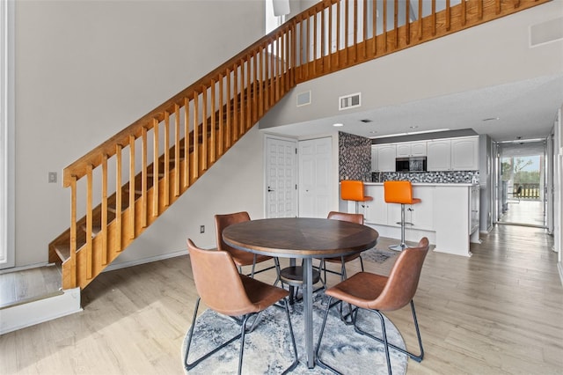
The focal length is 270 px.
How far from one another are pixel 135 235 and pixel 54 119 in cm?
178

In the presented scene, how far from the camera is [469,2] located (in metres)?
2.82

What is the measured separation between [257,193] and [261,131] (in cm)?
120

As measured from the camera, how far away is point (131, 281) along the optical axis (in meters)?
3.20

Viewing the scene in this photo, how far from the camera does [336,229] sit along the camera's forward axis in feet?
7.32

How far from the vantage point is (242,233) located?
206 centimetres

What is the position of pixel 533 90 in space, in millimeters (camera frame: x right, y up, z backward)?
(2650, 1022, -2865)

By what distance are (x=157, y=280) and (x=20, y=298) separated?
1.20 metres

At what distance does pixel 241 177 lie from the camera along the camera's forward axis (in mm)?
5016

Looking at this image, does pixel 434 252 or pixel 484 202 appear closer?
pixel 434 252

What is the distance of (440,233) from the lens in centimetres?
442

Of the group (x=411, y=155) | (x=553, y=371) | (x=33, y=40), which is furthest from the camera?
(x=411, y=155)

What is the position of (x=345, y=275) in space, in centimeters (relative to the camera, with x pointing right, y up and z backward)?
(59, -82, -252)

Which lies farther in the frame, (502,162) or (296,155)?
(502,162)

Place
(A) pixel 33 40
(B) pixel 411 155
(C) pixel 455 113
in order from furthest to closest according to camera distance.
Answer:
(B) pixel 411 155, (C) pixel 455 113, (A) pixel 33 40

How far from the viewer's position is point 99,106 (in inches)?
137

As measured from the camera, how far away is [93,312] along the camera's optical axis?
2.45 metres

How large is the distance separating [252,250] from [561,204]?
3833 millimetres

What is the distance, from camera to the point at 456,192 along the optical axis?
4.27 meters

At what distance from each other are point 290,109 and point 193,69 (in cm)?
170

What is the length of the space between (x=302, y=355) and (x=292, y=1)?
6.91 metres

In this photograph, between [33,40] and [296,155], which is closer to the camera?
[33,40]

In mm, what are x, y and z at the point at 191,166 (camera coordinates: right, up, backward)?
(-1081, 248, -3266)
